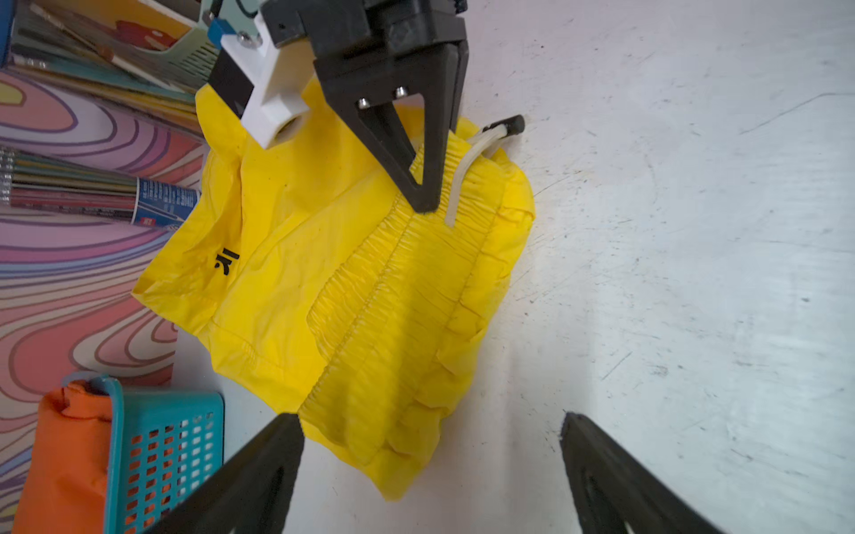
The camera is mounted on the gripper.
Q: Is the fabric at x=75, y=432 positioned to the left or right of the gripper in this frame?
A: Left
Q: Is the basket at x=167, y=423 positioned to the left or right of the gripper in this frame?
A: Left
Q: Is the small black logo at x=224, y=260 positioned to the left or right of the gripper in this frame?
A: Left
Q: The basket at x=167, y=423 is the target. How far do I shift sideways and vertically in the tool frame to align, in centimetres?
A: Left by 27.2 cm, then down by 19.3 cm
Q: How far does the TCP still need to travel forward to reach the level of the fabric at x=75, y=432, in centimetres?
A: 11.0 cm
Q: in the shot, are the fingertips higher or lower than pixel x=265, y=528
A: Higher
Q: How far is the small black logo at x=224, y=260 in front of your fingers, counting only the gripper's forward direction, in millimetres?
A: 252 mm
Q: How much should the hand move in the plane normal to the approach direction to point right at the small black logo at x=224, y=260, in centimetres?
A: Left by 24.0 cm, then down by 6.8 cm
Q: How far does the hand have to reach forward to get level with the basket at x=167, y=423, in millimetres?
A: 144 mm
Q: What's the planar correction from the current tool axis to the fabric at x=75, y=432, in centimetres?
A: Left by 31.4 cm, then down by 15.8 cm
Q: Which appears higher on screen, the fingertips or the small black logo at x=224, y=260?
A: The small black logo at x=224, y=260
